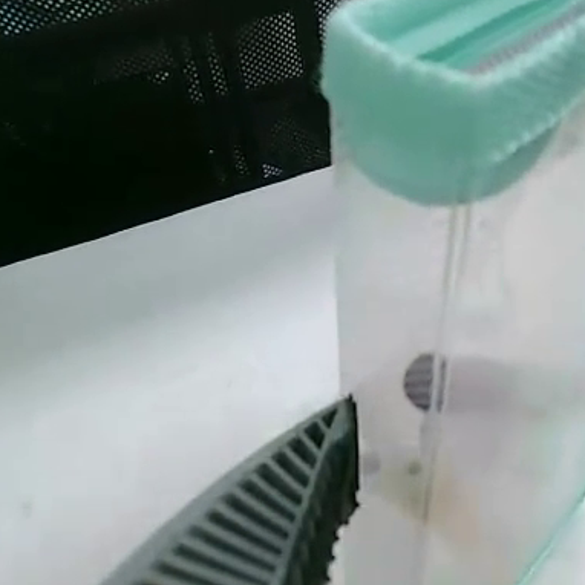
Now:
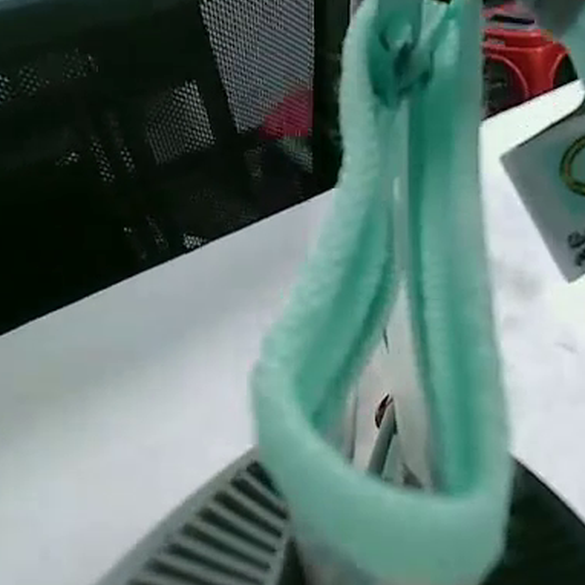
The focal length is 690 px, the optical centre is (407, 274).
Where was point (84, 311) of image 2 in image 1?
[163, 231]
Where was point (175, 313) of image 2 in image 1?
[249, 244]
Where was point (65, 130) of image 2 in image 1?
[161, 48]
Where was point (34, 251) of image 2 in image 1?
[119, 165]
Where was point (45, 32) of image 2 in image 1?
out of view
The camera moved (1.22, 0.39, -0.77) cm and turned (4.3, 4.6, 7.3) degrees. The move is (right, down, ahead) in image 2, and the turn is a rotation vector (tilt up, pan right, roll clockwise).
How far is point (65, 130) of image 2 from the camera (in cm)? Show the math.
Same point in image 1: (161, 48)
Lens distortion: small
Corrected for the turn = (161, 48) rotated by (-4.3, -4.6, -7.3) degrees = (78, 134)
Disparity in x = 78 - 65 = 13 px
Pixels from centre = 78 - 407 = -329 px
Depth = (focal length * move right - pixels from centre * move ahead) / disparity = (690 * 1.22 - (-329) * (-0.77)) / 13 = (841.8 - 253.33) / 13 = 588.47 / 13 = 45.3 cm
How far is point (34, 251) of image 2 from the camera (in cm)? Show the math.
Same point in image 1: (119, 165)
Lens distortion: small
Corrected for the turn = (119, 165) rotated by (-4.3, -4.6, -7.3) degrees = (45, 256)
Disparity in x = 45 - 34 = 11 px
Pixels from centre = 45 - 407 = -362 px
Depth = (focal length * move right - pixels from centre * move ahead) / disparity = (690 * 1.22 - (-362) * (-0.77)) / 11 = (841.8 - 278.74) / 11 = 563.06 / 11 = 51.2 cm
